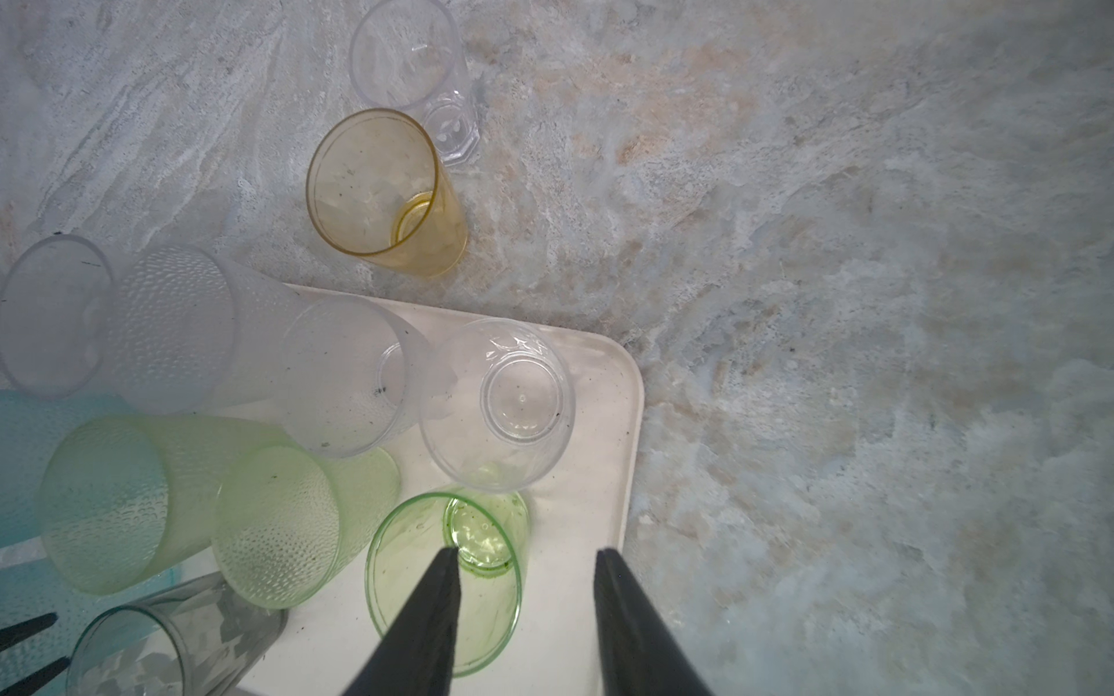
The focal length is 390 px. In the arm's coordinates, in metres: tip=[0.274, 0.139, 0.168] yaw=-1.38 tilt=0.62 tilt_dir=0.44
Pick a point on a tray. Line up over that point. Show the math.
Tray: pixel (578, 501)
Where the gripper would land: (566, 465)
Offset right in the image ≈ 0.006 m
Offset up in the image ≈ -0.020 m
Image right, in the arm's axes = (cos(yaw), sin(yaw)) = (cos(-1.38), sin(-1.38)) = (0.190, -0.982)
Image up, in the arm's axes = (-sin(yaw), cos(yaw)) = (0.982, 0.190)
Move = offset right × image right + offset up × image up = 0.006 × (0.190, -0.982) + (-0.020) × (0.982, 0.190) = (-0.019, -0.010) m
New position = tip + move = (0.274, 0.139) + (-0.019, -0.010) = (0.255, 0.129) m
Distance to move = √((-0.019)² + (-0.010)²) = 0.021 m
Lined up already (within 0.02 m)? 0.021 ≥ 0.02, so no
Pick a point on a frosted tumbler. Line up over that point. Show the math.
Frosted tumbler: pixel (125, 499)
Where the gripper would land: (566, 465)
Offset right in the image ≈ -0.198 m
Offset up in the image ≈ -0.004 m
Image right, in the arm's axes = (cos(yaw), sin(yaw)) = (cos(-1.38), sin(-1.38)) = (0.190, -0.982)
Image up, in the arm's axes = (-sin(yaw), cos(yaw)) = (0.982, 0.190)
Move = offset right × image right + offset up × image up = -0.198 × (0.190, -0.982) + (-0.004) × (0.982, 0.190) = (-0.042, 0.194) m
New position = tip + move = (0.274, 0.139) + (-0.042, 0.194) = (0.232, 0.333) m
Distance to move = √((-0.042)² + 0.194²) = 0.198 m
Lined up already (within 0.02 m)? 0.198 ≥ 0.02, so no
